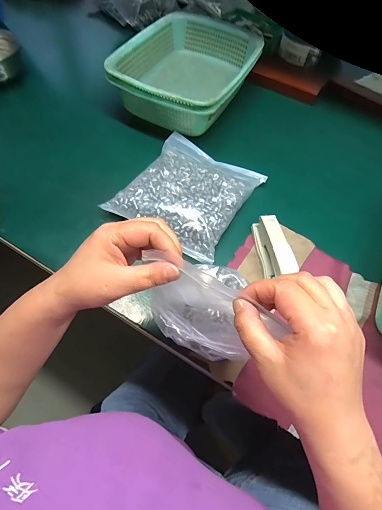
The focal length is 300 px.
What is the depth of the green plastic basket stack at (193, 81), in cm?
59.1
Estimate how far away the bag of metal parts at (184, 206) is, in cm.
47.8
